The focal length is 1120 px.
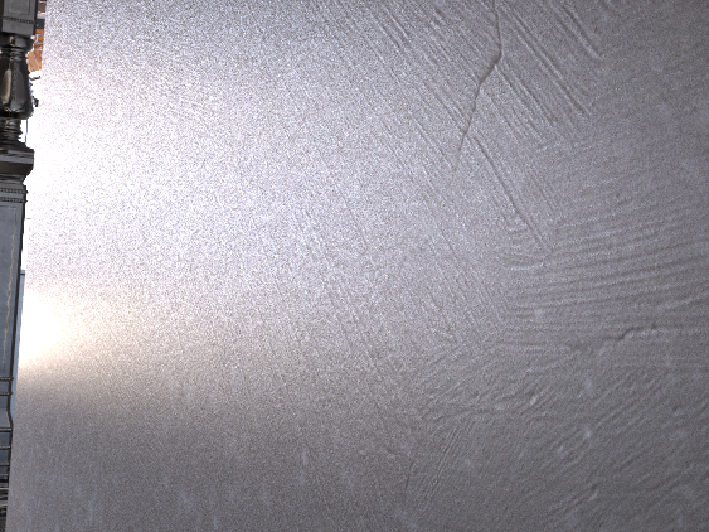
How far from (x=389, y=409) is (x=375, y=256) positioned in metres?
0.10

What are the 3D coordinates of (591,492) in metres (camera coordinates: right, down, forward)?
(0.10, 0.10, 0.48)

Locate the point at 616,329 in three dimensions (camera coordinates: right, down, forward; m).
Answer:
(0.11, 0.03, 0.47)

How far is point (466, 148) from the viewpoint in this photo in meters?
0.60

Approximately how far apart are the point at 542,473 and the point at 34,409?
63.3 inches

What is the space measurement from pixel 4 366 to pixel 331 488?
3.44m

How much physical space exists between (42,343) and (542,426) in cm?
157

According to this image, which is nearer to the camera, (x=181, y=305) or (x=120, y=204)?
(x=181, y=305)

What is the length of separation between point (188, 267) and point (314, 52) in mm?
349

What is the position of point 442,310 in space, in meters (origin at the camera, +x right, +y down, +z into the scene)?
(0.05, 0.02, 0.61)

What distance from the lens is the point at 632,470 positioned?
1.50 ft

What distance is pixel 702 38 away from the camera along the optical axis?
1.43 ft

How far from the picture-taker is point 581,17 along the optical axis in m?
0.51

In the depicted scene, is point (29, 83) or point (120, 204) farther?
point (29, 83)

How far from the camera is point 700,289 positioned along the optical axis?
43 centimetres

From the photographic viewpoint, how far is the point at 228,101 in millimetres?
1013

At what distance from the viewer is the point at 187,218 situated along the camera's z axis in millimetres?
1118

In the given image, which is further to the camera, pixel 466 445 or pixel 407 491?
pixel 407 491

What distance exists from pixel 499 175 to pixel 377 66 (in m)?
0.18

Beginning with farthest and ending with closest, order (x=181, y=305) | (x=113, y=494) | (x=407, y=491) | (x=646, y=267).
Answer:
(x=113, y=494) → (x=181, y=305) → (x=407, y=491) → (x=646, y=267)

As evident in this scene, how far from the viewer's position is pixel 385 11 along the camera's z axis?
0.71 meters

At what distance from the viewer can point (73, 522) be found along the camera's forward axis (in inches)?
61.6

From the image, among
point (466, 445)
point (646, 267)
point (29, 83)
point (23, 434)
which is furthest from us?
point (29, 83)
